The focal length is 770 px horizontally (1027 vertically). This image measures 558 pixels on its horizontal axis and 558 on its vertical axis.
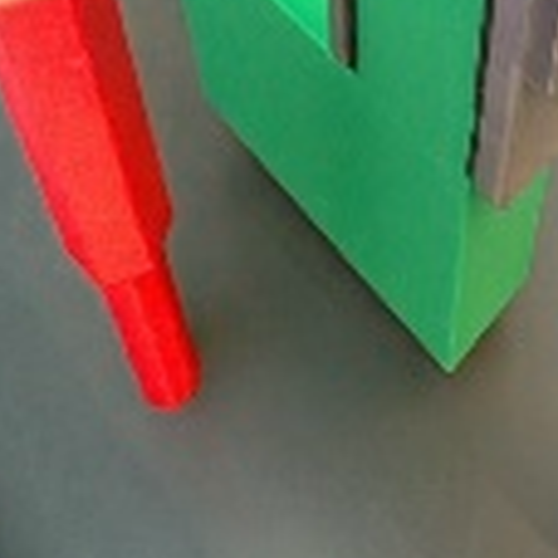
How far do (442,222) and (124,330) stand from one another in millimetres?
74

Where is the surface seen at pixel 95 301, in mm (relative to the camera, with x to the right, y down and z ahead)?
(-49, 4, 220)

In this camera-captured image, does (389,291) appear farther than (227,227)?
No

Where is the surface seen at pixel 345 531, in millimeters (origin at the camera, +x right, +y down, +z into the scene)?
(16, 44, 180)

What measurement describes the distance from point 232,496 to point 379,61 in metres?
0.09

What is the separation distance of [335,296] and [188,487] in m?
0.05

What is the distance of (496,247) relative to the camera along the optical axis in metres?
0.17

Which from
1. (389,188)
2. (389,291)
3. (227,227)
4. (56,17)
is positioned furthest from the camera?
(227,227)

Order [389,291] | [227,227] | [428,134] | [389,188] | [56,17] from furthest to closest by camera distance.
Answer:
1. [227,227]
2. [389,291]
3. [389,188]
4. [428,134]
5. [56,17]

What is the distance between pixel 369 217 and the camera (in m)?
0.19

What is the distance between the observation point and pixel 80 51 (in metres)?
0.13

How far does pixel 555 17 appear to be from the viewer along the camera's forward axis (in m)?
0.11

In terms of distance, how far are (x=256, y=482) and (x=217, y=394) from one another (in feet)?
0.07

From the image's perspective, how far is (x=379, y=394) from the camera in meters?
0.20

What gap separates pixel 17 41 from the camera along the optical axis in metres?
0.12

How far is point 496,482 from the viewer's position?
0.590ft

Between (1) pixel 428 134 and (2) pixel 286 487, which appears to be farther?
(2) pixel 286 487

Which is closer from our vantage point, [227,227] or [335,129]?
[335,129]

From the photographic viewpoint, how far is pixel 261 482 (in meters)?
0.19

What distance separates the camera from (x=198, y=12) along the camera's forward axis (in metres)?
0.21

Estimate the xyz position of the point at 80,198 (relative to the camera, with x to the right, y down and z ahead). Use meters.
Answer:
(-0.036, -0.011, 0.148)

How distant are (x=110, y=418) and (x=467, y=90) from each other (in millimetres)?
115
